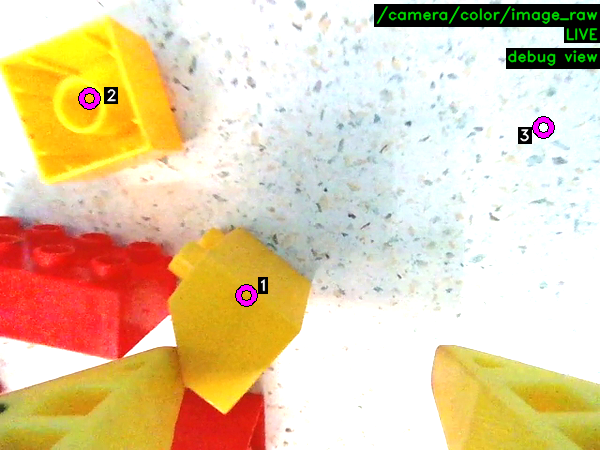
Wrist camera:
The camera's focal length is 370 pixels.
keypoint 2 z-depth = 0.095 m
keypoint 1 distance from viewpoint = 0.086 m
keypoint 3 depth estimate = 0.098 m
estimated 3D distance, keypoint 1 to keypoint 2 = 0.066 m
